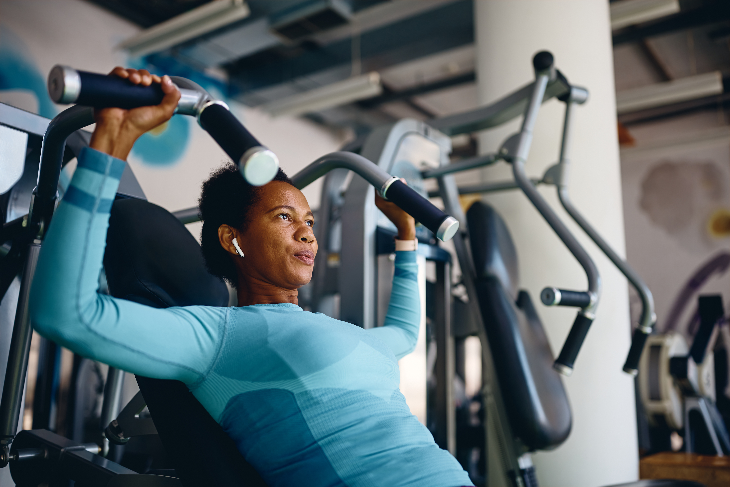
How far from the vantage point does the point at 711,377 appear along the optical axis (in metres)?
4.14

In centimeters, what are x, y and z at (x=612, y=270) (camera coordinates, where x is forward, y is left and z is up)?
(215, -95, -10)

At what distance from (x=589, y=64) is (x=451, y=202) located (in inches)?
34.1

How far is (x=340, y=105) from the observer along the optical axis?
5820mm

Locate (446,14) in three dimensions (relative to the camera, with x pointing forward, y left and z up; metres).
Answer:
(4.14, -0.60, 1.70)

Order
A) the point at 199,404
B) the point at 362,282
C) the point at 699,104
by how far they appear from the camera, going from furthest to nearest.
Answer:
the point at 699,104 > the point at 362,282 > the point at 199,404

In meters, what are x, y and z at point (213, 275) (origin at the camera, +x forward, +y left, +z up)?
(1.11, 0.30, -0.06)

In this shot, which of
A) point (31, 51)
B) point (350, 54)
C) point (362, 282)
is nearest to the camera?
point (362, 282)

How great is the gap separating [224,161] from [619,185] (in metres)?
1.73

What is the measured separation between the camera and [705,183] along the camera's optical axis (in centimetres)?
601

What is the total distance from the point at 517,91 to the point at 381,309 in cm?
93

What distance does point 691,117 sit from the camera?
20.0 feet

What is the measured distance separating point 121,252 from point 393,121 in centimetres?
508

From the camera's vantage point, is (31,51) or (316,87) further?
(316,87)

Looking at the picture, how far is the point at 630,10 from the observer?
3.30 metres

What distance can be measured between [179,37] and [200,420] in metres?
3.46

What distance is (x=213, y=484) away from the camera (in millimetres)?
821

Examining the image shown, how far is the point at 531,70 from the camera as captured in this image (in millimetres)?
2344

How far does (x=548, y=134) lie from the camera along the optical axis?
7.56 ft

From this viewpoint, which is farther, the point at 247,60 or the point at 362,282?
the point at 247,60

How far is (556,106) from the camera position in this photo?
90.7 inches

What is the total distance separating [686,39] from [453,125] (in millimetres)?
3716
